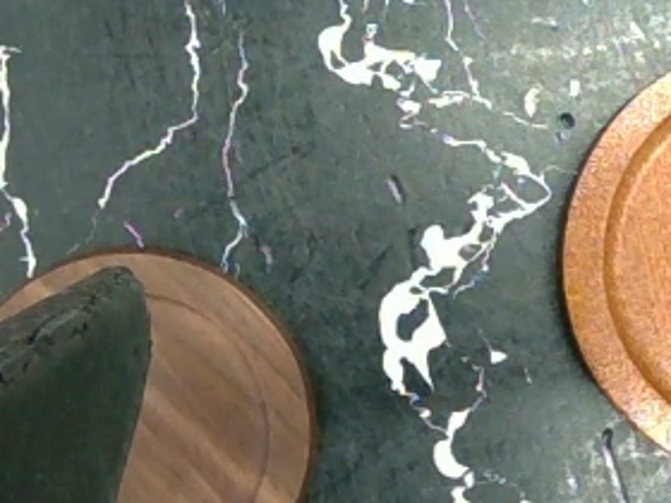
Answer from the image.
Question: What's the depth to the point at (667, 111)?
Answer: 24 centimeters

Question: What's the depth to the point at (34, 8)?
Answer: 27 centimeters

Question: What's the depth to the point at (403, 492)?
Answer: 26 centimeters

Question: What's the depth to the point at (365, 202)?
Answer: 26 centimeters

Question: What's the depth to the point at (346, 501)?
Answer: 27 centimeters

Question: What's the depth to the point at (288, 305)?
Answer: 27 centimeters

